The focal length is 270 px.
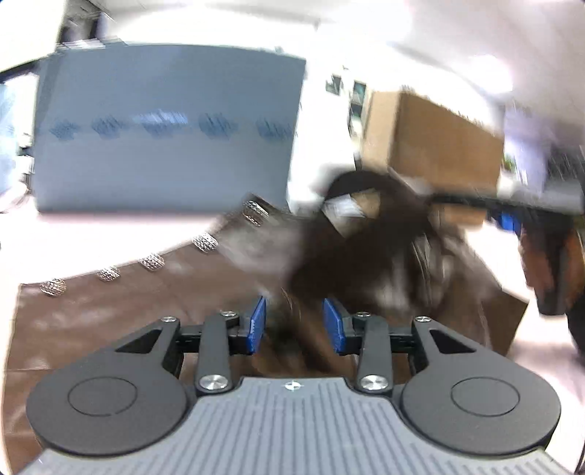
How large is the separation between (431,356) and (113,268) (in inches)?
11.54

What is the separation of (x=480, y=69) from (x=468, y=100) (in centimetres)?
100.9

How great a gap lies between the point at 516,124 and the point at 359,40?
13.463ft

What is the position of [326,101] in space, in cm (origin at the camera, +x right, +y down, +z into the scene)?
(9.5, -40.8, 73.1)

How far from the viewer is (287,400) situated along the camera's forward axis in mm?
55

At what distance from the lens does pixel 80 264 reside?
0.237 metres

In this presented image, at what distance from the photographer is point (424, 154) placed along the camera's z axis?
0.502 m

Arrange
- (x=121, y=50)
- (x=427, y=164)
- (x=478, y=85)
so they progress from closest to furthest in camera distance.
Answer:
(x=121, y=50), (x=427, y=164), (x=478, y=85)

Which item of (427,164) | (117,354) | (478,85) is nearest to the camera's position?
(117,354)

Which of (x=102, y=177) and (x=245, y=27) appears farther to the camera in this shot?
(x=245, y=27)

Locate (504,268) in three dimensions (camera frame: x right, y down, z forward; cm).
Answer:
(42.9, 5.8, 43.6)

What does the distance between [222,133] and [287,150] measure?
107 millimetres

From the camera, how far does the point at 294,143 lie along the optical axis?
16.68 inches

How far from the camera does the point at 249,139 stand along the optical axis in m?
0.399

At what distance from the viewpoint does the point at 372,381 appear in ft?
0.198

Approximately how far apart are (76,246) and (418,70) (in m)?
5.307

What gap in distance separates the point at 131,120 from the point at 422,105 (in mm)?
522

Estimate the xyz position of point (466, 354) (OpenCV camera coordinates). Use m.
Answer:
(0.051, 0.034, 0.065)

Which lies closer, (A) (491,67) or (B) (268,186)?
(B) (268,186)

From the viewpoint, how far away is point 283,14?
313.8cm

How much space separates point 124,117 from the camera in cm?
32.7

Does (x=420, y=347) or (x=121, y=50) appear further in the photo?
(x=121, y=50)

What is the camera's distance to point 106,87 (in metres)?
0.296
